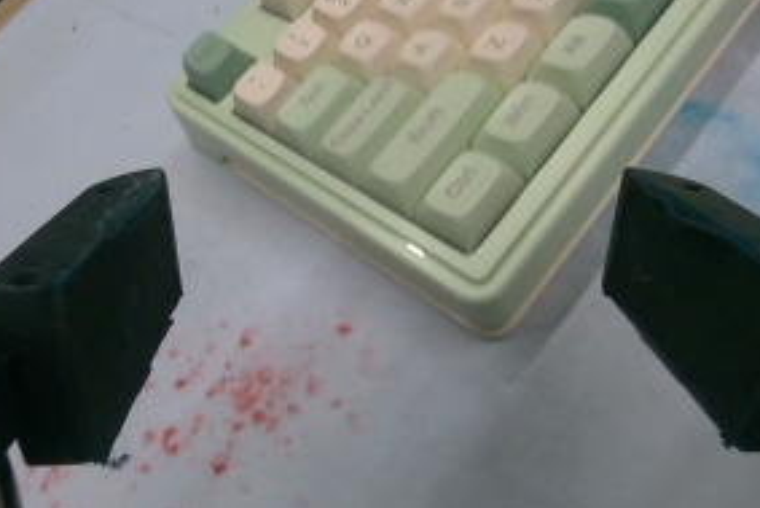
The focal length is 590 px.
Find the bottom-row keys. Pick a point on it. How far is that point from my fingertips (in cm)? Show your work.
Where the fingertips would meet: pixel (389, 217), depth ≈ 10.8 cm
Bottom-row keys: pixel (460, 184), depth ≈ 13.8 cm
Forward = object depth - fingertip depth = 13.8 - 10.8 = 3.0 cm
Right of the fingertips ≈ 1.8 cm
Down from the fingertips ≈ -0.9 cm
Distance = sqrt(forward^2 + right^2 + down^2) = sqrt(3.0^2 + 1.8^2 + (-0.9)^2) = 3.6 cm
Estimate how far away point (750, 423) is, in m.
0.075
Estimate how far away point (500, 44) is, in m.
0.153
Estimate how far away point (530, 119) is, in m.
0.139
